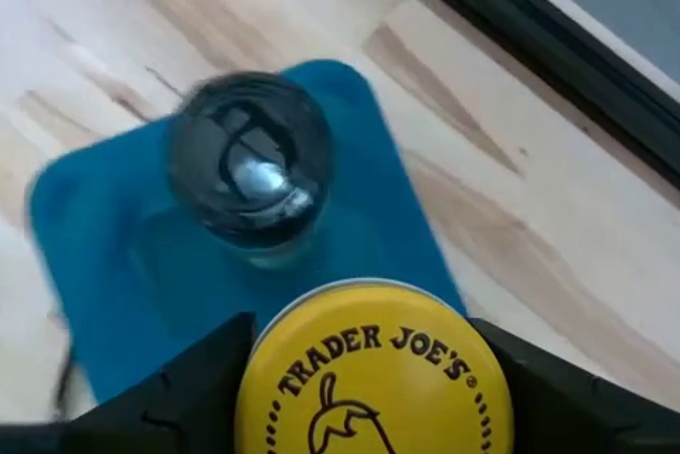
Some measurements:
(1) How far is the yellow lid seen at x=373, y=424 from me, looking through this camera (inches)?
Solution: Estimated at 2.9in.
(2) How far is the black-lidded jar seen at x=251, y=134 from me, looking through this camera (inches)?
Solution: Estimated at 4.5in.
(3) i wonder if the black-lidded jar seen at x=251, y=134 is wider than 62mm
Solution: no
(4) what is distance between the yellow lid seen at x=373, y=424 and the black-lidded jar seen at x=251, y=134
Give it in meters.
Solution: Somewhere around 0.075m.
